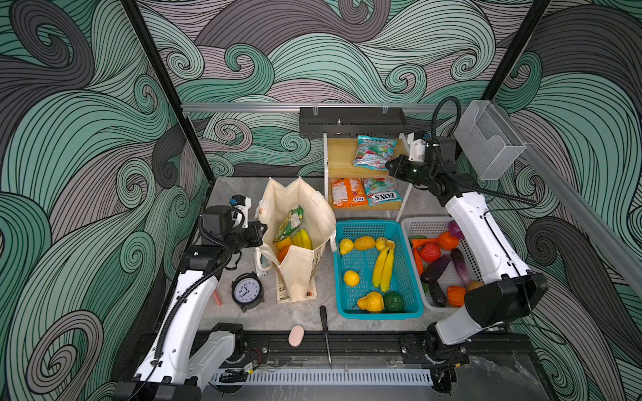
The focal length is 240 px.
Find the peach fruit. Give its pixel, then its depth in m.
(287, 242), 0.937 m
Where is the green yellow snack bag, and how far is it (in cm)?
(293, 220), 93.8 cm
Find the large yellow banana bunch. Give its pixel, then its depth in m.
(302, 239), 0.925 m
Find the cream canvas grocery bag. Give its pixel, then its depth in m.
(297, 223), 0.953 m
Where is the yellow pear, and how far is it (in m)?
(372, 302), 0.784 m
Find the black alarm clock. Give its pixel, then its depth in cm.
(247, 290), 84.6 cm
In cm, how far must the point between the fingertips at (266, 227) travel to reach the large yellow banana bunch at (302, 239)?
20.7
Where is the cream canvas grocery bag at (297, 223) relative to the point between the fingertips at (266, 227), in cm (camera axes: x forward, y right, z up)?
19.6, 8.3, -0.8
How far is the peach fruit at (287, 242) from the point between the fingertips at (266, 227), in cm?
20.2
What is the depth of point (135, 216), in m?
0.762
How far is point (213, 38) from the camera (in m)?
0.799
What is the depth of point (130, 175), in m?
0.742
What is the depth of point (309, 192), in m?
0.823
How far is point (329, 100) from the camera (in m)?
0.966
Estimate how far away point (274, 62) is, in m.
0.858
